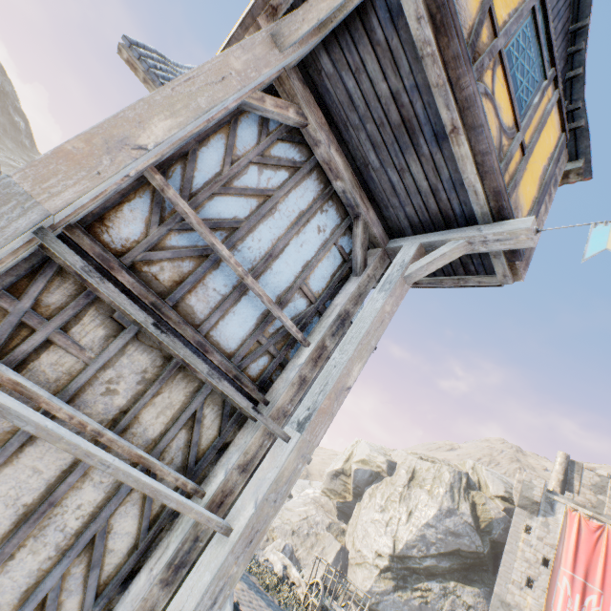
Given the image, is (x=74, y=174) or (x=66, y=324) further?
(x=66, y=324)

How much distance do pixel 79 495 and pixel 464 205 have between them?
4.80 meters

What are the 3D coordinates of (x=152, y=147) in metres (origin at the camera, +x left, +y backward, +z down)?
(1.00, -2.00, -1.03)

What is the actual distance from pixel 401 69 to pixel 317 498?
141 ft

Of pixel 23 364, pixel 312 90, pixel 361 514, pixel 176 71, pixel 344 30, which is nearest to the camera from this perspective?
pixel 23 364

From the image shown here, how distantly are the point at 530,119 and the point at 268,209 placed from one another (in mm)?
3423

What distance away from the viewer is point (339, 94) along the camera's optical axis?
3434 mm

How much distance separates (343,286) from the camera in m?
4.36

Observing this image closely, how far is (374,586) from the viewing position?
84.0 feet

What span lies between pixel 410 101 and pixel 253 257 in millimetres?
2298

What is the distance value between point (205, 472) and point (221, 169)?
328 centimetres

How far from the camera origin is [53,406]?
227 centimetres

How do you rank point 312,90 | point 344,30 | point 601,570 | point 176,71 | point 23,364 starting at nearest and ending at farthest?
point 23,364 → point 344,30 → point 312,90 → point 176,71 → point 601,570

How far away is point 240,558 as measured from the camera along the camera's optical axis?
2.49 meters

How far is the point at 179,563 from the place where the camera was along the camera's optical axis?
2.78 metres

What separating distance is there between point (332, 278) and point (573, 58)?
5842 millimetres

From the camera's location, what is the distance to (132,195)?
279 cm

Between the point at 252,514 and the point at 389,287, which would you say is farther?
the point at 389,287

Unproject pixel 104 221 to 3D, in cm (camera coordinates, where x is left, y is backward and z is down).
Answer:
(176, -267, -73)

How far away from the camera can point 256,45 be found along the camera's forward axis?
245 cm

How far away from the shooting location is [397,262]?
4020 mm

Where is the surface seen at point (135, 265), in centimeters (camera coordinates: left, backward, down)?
(158, -282, -37)
